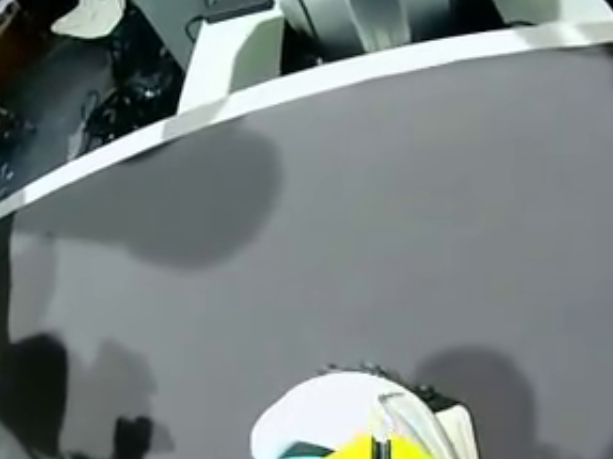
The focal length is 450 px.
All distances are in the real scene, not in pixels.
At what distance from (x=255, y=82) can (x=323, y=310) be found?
1.991 ft

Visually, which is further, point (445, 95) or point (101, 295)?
point (101, 295)

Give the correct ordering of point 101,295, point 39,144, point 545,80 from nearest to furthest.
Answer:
point 545,80 → point 101,295 → point 39,144

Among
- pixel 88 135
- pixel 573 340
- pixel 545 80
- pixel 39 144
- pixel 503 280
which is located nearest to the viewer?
pixel 573 340

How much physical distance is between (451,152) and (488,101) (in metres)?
0.06

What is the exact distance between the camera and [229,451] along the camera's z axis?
25.8 cm

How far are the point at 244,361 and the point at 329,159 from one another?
159 mm

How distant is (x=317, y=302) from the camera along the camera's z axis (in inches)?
11.22

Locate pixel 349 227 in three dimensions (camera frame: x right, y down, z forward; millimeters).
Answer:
(28, -1, 303)

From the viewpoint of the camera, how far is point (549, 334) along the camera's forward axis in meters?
0.22

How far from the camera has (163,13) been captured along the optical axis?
103.8cm

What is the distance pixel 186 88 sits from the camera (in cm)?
86.3

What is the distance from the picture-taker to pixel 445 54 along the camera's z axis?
1.176 ft

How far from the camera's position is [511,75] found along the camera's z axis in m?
0.32

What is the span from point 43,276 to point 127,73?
192.2 cm

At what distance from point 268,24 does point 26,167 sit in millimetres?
1911

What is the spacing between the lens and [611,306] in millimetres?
212

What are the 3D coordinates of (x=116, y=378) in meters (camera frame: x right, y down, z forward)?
(-0.153, 0.110, 0.318)

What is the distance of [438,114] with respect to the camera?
324mm

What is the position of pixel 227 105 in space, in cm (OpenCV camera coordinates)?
(-8.0, -12.0, 42.8)

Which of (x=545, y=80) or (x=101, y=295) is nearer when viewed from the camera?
(x=545, y=80)

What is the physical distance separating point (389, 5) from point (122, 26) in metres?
1.80
